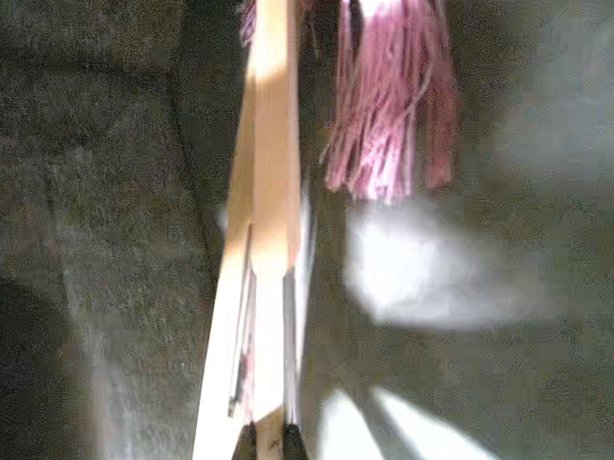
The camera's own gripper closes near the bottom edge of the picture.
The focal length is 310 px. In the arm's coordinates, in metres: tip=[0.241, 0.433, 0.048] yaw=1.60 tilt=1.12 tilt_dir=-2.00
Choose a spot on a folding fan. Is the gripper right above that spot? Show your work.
Folding fan: pixel (258, 276)
Spot straight below the gripper: (350, 415)
Gap right in the picture ≈ 0.010 m (measured in the arm's xy plane; from this camera angle, the point appears left of the landing spot)
Gap up in the picture ≈ 0.049 m
Picture right, in the arm's axes = (cos(yaw), sin(yaw)) = (cos(1.60), sin(1.60)) = (-0.029, 1.000)
Picture up, in the arm's axes = (-sin(yaw), cos(yaw)) = (-1.000, -0.029)
Move = gap right × picture right + gap up × picture up = 0.010 × (-0.029, 1.000) + 0.049 × (-1.000, -0.029) = (-0.049, 0.009) m
New position = tip + move = (0.241, 0.433) + (-0.049, 0.009) = (0.192, 0.442) m
Length of the move = √((-0.049)² + 0.009²) = 0.050 m
Lined up (within 0.02 m)? 0.050 ≥ 0.02, so no
